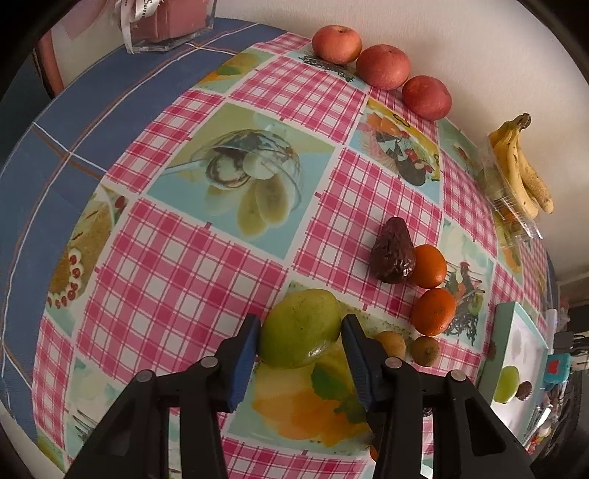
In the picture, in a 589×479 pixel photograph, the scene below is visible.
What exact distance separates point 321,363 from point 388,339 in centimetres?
4.7

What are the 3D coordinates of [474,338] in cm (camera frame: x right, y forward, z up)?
(19.3, 18.0, -8.7)

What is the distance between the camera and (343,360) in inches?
5.56

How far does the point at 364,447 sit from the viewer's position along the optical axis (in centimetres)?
12.7

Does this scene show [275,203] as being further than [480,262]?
No

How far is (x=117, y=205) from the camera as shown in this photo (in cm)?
12.2

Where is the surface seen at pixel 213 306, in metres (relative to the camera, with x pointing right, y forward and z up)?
(-0.051, 0.128, -0.029)

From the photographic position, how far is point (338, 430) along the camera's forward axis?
12.7 cm

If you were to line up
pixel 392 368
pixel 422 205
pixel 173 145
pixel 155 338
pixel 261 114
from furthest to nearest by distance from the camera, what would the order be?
pixel 422 205 > pixel 261 114 > pixel 173 145 > pixel 155 338 > pixel 392 368

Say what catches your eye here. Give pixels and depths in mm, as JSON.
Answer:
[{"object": "checked pink-and-blue oilcloth tabletop", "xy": [177, 265], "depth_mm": 127}, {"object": "smooth green pear-shaped fruit", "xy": [299, 328], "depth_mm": 98}]

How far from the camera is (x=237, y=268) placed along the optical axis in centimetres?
13.7

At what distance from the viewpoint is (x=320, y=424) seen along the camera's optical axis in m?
0.126

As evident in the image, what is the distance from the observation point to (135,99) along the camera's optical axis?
0.143 metres

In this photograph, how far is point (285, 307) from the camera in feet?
0.342

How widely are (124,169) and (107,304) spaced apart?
10.4 centimetres

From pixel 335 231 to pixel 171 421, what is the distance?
0.177 m

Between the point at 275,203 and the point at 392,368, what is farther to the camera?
the point at 275,203
